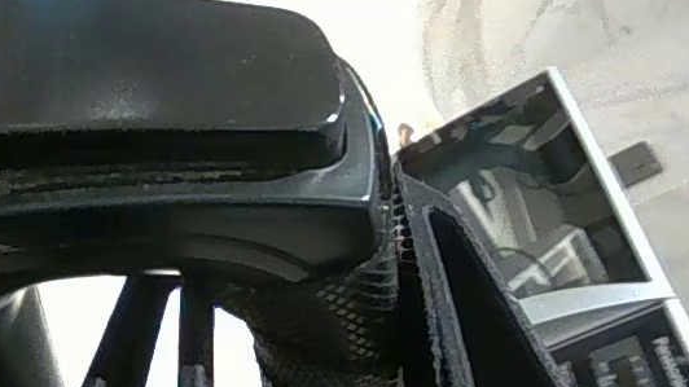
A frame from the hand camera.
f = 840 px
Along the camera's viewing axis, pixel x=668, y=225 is 114 cm out.
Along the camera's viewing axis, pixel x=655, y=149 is 128 cm out.
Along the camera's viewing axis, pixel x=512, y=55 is 159 cm out.
